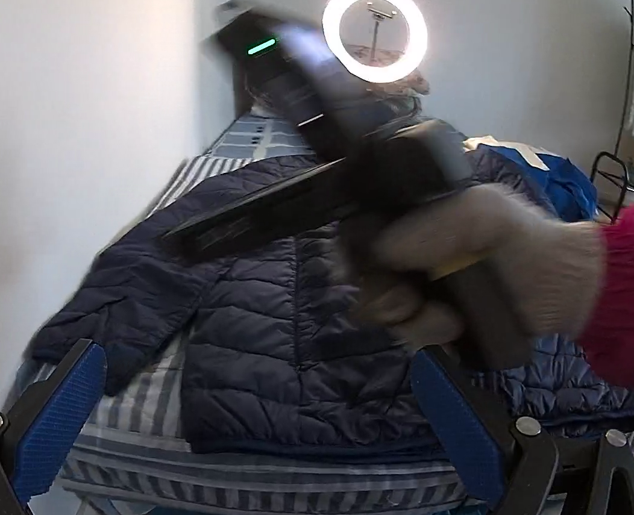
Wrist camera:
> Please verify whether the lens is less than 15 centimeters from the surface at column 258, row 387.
no
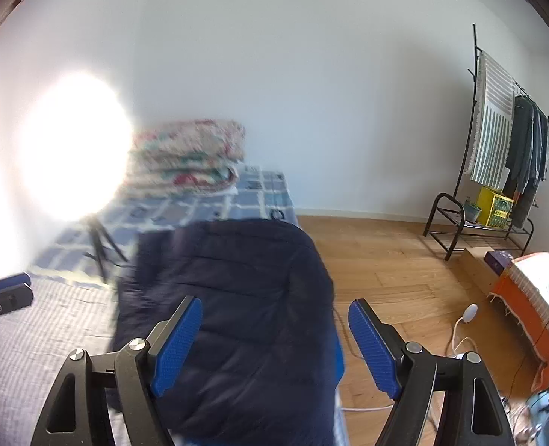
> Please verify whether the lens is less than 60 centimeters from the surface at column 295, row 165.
no
